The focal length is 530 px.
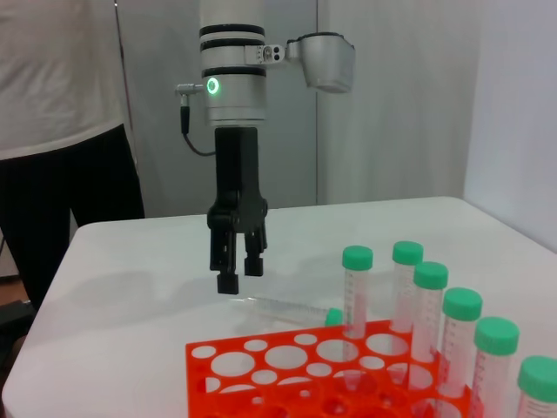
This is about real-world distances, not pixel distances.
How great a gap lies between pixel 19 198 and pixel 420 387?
1019mm

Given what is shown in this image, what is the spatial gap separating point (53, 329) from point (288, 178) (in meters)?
1.620

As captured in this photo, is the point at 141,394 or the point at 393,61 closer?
the point at 141,394

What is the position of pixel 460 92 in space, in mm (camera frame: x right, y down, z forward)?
(362, -242, 1089)

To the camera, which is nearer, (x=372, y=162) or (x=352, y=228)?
(x=352, y=228)

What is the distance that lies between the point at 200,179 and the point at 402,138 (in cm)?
96.7

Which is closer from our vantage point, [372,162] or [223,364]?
[223,364]

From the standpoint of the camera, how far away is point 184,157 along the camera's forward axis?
2.047 metres

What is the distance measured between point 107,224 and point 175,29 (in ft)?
4.288

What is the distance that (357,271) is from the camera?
0.372 metres

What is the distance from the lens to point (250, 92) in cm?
44.8

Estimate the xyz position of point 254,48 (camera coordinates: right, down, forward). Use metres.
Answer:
(-0.025, -0.135, 0.440)

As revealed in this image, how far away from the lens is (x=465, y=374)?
0.328 meters

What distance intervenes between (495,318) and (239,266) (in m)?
0.390

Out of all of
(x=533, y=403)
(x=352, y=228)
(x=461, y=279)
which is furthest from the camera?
(x=352, y=228)

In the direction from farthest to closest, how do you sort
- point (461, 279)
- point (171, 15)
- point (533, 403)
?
1. point (171, 15)
2. point (461, 279)
3. point (533, 403)

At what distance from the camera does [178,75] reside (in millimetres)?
1948

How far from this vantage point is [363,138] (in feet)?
5.251

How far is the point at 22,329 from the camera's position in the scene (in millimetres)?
1704

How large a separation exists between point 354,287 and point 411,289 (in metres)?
0.040

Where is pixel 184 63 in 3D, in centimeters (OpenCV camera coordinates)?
(-36.6, -53.8, 193.3)

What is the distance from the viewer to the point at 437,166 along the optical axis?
3.949 feet

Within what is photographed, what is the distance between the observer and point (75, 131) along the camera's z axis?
114.1 cm
